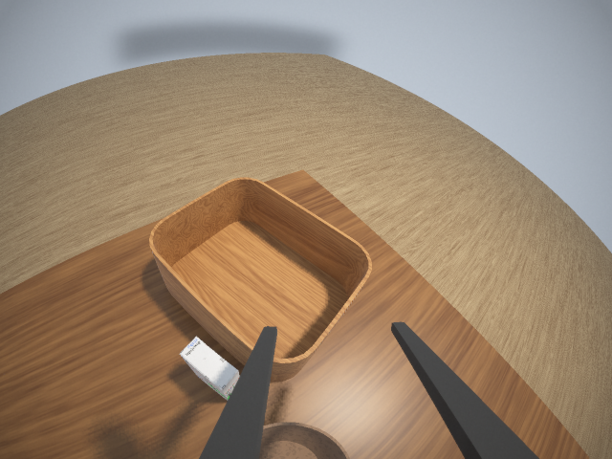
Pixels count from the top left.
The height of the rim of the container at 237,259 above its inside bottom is 59mm.
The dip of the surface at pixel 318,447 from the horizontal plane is 65°.
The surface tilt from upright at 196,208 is 0°.
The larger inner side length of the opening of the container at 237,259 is 153mm.
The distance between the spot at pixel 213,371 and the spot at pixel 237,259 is 141mm.
